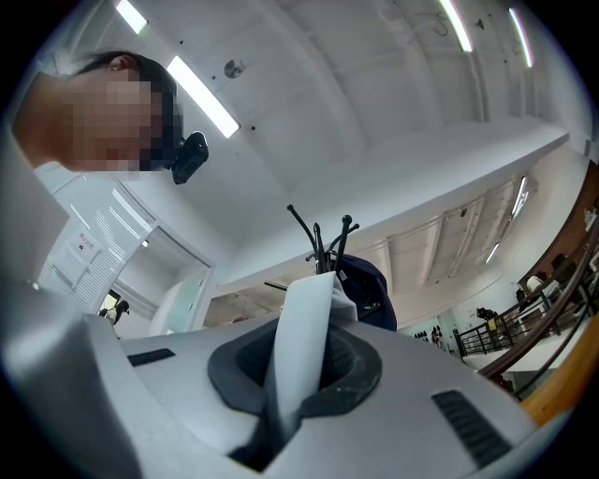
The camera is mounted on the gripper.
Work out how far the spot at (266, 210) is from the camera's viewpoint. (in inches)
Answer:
Looks like 98.3in.
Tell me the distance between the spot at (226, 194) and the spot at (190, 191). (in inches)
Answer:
The distance is about 25.2in.
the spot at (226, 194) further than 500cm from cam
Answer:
no
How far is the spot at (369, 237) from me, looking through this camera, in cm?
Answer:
114.9cm or so.
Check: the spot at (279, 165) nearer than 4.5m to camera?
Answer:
yes
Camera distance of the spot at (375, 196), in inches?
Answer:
It's 51.0in away.
